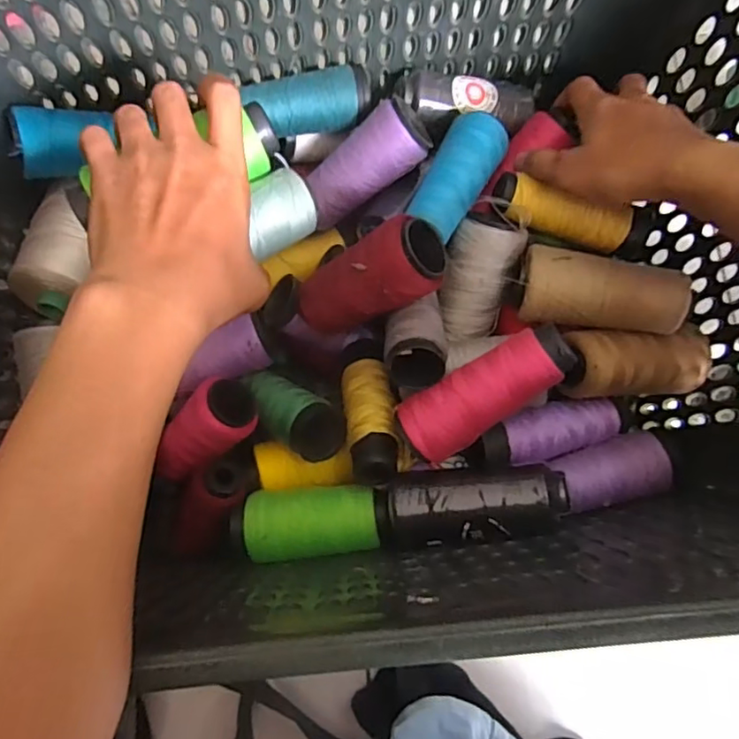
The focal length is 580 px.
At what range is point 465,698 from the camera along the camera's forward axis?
0.497 m

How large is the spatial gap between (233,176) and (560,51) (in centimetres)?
31.1

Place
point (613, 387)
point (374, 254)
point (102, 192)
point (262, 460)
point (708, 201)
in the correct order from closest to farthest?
point (102, 192) → point (708, 201) → point (374, 254) → point (613, 387) → point (262, 460)

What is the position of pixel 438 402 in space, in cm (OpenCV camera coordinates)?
(4.3, 2.2, 38.0)

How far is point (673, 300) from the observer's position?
0.403 meters

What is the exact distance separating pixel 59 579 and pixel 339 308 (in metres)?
0.258

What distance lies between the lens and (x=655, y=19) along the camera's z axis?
1.340ft

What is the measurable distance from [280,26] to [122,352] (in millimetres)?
290

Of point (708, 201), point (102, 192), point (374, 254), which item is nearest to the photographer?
point (102, 192)

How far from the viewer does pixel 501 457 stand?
410 millimetres

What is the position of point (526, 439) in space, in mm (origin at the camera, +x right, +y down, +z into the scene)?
(108, 49, 411)

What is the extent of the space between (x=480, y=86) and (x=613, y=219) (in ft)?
0.474

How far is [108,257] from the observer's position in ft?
0.831

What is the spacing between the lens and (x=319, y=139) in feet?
1.536

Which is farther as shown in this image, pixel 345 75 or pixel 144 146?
pixel 345 75

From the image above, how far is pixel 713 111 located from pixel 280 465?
0.392m

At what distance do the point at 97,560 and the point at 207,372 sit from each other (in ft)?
0.836

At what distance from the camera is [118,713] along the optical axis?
20.0 centimetres

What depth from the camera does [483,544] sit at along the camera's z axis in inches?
14.69

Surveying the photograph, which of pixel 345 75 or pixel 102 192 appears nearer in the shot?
pixel 102 192

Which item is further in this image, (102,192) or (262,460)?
(262,460)

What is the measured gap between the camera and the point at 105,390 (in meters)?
0.219

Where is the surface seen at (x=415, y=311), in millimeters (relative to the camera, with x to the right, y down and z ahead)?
(31, -40, 406)
